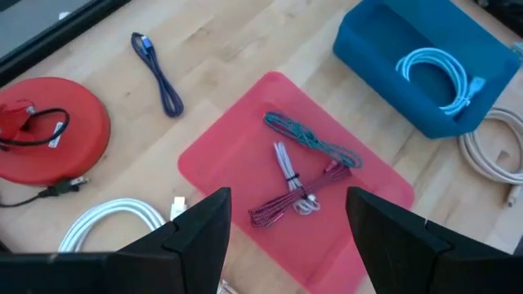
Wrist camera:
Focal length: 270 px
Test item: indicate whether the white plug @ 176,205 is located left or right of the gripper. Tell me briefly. Left, I think.
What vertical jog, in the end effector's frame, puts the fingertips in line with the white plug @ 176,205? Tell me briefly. 0.134 m down in the tool frame.
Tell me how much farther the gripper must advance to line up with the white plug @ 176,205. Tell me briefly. 0.208 m or so.
